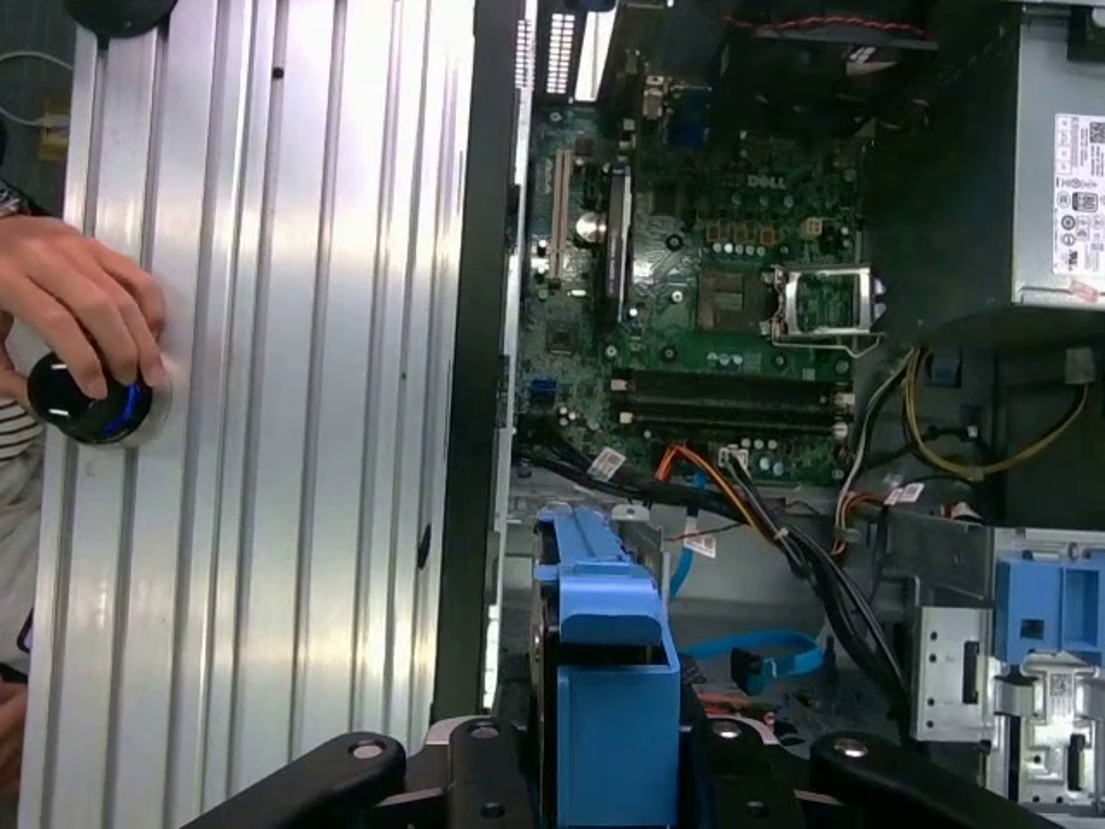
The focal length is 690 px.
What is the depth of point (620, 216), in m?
0.386
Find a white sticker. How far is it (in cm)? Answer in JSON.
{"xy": [1079, 216], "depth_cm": 32.2}
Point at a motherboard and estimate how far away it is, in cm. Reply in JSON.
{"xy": [696, 285], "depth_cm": 45.8}
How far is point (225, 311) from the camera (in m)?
0.465
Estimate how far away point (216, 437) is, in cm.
46.1
